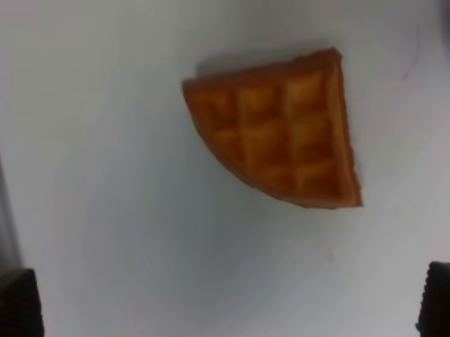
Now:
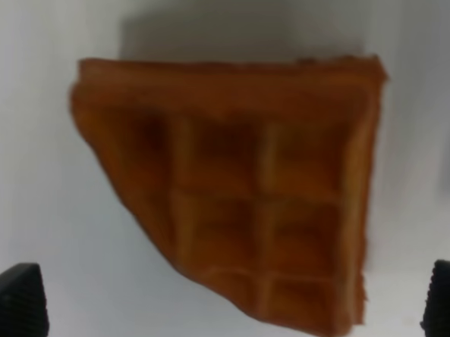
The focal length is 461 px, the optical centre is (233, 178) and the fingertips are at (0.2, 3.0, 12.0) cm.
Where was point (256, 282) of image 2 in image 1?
[292, 174]
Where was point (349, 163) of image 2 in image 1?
[329, 94]
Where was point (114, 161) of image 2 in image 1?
[207, 120]
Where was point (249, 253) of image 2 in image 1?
[285, 158]
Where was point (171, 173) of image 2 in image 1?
[238, 118]
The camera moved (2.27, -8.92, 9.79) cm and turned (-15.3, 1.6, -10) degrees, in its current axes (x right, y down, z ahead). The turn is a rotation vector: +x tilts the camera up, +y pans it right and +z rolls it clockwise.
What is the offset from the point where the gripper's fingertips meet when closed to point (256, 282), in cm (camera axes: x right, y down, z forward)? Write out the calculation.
In image 1: (292, 174)
Lens distortion: small
With the camera's turn undone = (292, 174) rotated by (15.3, -1.6, 10) degrees = (292, 58)
Shift in y = 58 - 282 = -224 px
Pixels from centre = 58 - 178 = -120 px
Depth = (focal length × move down - pixels from centre × move ahead) / shift = (461 × (-8.92) - (-120) × 9.79) / (-224) = (-4112.12 - (-1174.8)) / (-224) = -2937.32 / (-224) = 13.1 cm
Right of the camera = (x - centre x) × depth / focal length = (256 - 233) × 13.1 / 461 = 0.7 cm
Down from the camera = (y - centre y) × depth / focal length = (282 - 178) × 13.1 / 461 = 3.0 cm
From the fingertips = (right, down, depth) - fingertips = (0.7, 3.0, 13.1) - (0.2, 3.0, 12.0) = (0.5, 0.0, 1.1) cm
Would closing now pinch that exact spot? maybe
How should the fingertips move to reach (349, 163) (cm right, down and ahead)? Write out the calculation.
In image 1: (329, 94)
Lens distortion: small
With the camera's turn undone = (329, 94) rotated by (15.3, -1.6, 10) degrees = (349, -22)
Shift in y = -22 - 163 = -185 px
Pixels from centre = -22 - 178 = -200 px
Depth = (focal length × move down - pixels from centre × move ahead) / shift = (461 × (-8.92) - (-200) × 9.79) / (-185) = (-4112.12 - (-1958)) / (-185) = -2154.12 / (-185) = 11.6 cm
Right of the camera = (x - centre x) × depth / focal length = (349 - 233) × 11.6 / 461 = 2.9 cm
Down from the camera = (y - centre y) × depth / focal length = (163 - 178) × 11.6 / 461 = -0.4 cm
From the fingertips = (right, down, depth) - fingertips = (2.9, -0.4, 11.6) - (0.2, 3.0, 12.0) = (2.7, -3.4, -0.4) cm
Would closing now pinch that exact spot? no
